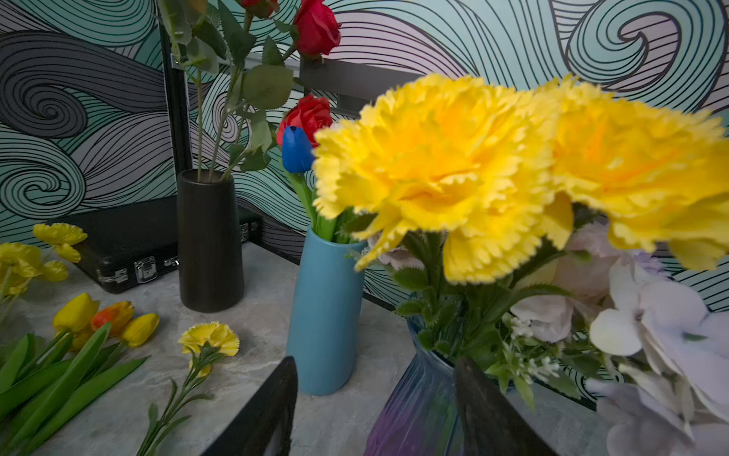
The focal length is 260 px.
**Question:** If a cursor that belongs on the blue vase located at x=327, y=293 sat on the yellow bloom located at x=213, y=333 instead, which way would it be off, right or left?
**Answer:** Left

**Question:** Sliding the blue vase located at x=327, y=293 straight sideways in the image until it meets the yellow bloom, which direction would it travel: left or right?
**Answer:** Left

**Question:** Trimming the picture strip by strip from its bottom, does the purple vase located at x=416, y=428 survive longer than the blue vase located at x=327, y=293?
**Answer:** No

**Question:** If a point cloud filter discards everything nearer than a cutoff distance, which of the yellow bloom or the purple vase located at x=416, y=428 could survive while the other is cut?
**Answer:** The yellow bloom

**Question:** Turn the image upside down: which of the purple vase located at x=416, y=428 or the yellow bloom would now appear higher?
**Answer:** The purple vase

